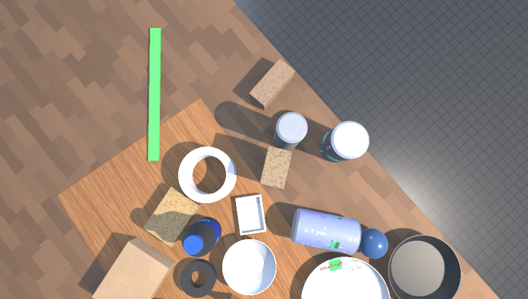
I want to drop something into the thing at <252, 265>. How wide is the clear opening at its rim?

10.2 centimeters

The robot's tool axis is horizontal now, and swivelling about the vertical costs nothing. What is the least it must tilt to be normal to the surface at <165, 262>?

1°

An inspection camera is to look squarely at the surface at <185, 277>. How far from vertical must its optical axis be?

0°

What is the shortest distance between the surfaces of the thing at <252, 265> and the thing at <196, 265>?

2.2 centimeters

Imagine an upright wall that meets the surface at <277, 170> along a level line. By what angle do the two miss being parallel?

90°

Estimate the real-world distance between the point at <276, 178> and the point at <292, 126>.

9.2 centimeters

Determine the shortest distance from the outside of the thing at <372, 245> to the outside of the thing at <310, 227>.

0.7 centimeters

